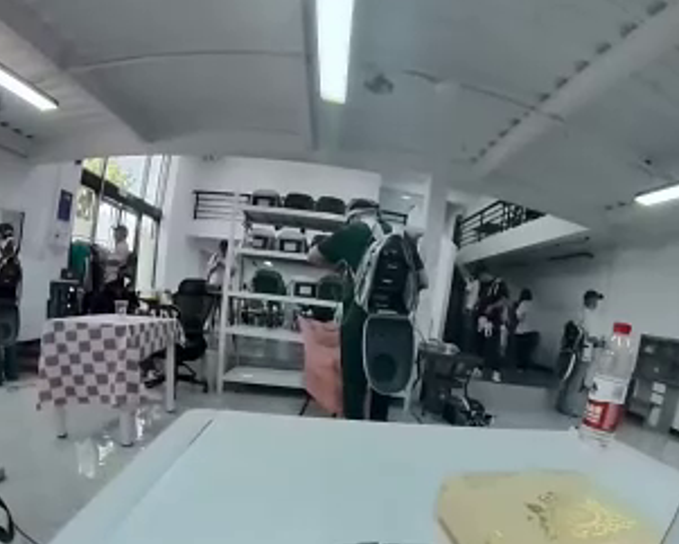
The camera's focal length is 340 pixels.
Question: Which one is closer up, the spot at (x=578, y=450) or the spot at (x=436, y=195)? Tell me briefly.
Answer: The spot at (x=578, y=450), by the look of it.

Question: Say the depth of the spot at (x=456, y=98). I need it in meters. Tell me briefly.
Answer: About 2.97 meters from the camera.

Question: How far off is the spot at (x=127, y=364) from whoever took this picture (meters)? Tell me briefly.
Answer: Estimated at 1.89 meters.

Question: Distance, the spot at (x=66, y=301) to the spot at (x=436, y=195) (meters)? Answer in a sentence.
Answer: It's about 5.53 meters.

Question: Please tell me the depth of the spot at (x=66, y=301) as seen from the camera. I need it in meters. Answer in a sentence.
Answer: That's 4.70 meters.

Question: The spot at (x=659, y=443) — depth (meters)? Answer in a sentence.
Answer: It's 2.78 meters away.

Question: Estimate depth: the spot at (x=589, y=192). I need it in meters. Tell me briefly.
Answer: About 3.90 meters from the camera.

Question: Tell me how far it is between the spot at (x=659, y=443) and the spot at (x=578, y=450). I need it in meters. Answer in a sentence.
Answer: My estimate is 4.57 meters.

